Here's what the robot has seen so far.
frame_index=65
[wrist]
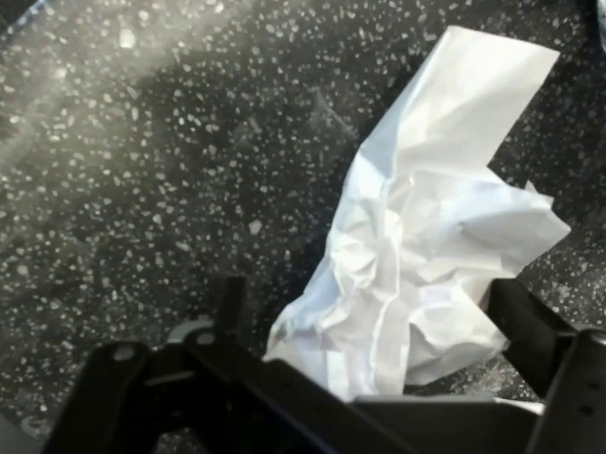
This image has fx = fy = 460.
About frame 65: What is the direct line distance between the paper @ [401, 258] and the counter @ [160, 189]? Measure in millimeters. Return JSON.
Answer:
{"estimate_mm": 82}
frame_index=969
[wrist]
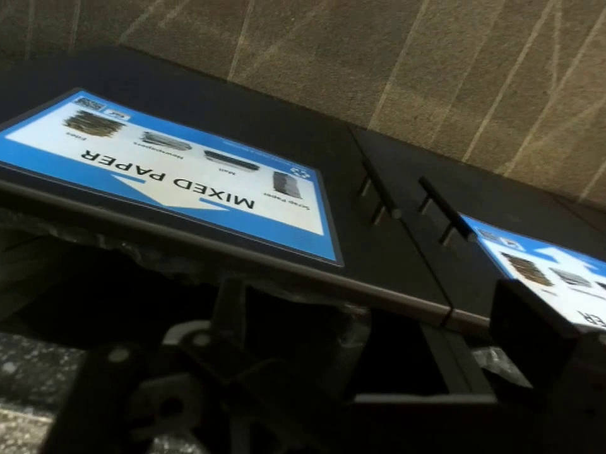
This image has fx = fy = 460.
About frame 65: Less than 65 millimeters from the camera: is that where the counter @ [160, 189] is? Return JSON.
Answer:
{"estimate": false}
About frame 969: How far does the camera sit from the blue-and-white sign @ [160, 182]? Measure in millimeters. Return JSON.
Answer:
{"estimate_mm": 378}
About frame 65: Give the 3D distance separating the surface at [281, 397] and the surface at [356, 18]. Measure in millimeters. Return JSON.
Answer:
{"estimate_mm": 120}
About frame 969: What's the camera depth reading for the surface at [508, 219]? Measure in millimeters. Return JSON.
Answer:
{"estimate_mm": 704}
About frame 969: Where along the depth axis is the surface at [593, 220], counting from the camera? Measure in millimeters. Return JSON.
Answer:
{"estimate_mm": 939}
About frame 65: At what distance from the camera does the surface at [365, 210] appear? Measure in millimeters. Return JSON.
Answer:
{"estimate_mm": 146}
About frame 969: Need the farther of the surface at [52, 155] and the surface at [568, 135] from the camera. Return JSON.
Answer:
{"estimate": "surface at [568, 135]"}
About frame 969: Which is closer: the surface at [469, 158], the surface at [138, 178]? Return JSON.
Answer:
{"estimate": "surface at [138, 178]"}
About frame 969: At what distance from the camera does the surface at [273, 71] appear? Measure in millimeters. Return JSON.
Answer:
{"estimate_mm": 923}
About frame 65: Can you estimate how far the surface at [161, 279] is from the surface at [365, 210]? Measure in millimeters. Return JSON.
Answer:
{"estimate_mm": 76}
